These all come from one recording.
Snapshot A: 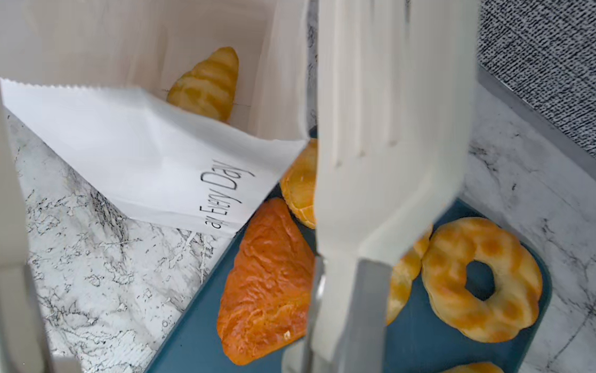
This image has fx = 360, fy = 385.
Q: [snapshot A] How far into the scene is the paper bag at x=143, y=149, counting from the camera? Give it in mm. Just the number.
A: 141
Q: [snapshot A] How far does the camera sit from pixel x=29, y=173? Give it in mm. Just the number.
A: 329
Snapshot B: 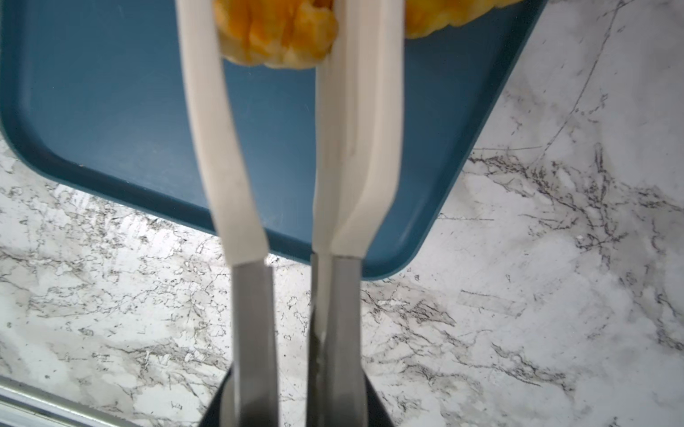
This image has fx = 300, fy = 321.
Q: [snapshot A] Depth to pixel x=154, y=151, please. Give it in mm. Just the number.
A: 142
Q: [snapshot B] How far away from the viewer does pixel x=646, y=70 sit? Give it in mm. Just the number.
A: 215
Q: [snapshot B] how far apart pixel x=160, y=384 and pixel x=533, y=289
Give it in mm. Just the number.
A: 308
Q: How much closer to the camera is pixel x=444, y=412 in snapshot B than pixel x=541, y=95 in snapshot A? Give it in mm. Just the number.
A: 196
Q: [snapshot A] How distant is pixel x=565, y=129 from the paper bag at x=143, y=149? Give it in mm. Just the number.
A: 501
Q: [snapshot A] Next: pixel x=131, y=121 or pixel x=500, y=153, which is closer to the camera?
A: pixel x=131, y=121
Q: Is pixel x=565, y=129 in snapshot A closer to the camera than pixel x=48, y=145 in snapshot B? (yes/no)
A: No.
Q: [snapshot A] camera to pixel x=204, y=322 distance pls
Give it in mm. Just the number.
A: 337
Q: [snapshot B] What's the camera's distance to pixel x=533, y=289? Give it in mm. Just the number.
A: 262
